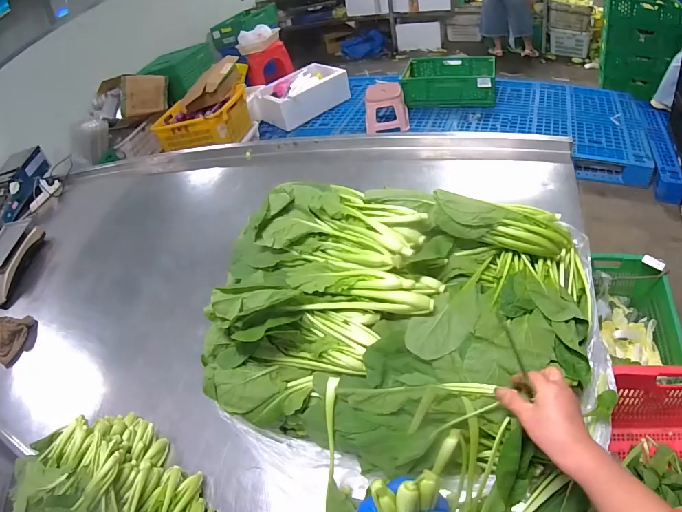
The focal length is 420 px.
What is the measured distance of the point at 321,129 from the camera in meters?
2.776

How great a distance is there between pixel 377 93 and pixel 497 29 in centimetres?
172.8

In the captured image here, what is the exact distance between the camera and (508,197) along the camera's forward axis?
88.7cm

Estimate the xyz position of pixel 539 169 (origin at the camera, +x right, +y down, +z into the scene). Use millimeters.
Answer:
(484, -221, 951)

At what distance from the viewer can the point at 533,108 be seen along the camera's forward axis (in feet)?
7.877

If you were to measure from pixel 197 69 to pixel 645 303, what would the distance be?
9.811 feet

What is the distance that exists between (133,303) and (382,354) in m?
0.739

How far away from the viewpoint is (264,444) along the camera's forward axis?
0.618 m

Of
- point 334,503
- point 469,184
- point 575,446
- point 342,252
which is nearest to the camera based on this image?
point 575,446

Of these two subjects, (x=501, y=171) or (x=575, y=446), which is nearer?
(x=575, y=446)

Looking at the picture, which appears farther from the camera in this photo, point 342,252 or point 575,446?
point 342,252

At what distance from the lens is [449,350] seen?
526 millimetres

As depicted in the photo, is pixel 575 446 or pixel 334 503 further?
pixel 334 503

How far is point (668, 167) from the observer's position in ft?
5.756

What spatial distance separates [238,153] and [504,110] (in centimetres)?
183.1

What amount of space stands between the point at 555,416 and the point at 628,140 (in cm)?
230.9

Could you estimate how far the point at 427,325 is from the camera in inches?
21.43

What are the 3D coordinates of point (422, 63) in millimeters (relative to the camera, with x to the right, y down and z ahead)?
(525, -1408, 2817)

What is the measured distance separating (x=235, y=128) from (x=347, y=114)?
0.783 meters

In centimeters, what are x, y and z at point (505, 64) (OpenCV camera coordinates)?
(145.1, -182.7, 346.6)

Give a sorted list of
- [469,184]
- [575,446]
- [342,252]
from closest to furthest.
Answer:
[575,446] → [342,252] → [469,184]

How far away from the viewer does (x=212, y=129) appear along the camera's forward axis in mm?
2301

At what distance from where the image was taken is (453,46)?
395.1 centimetres
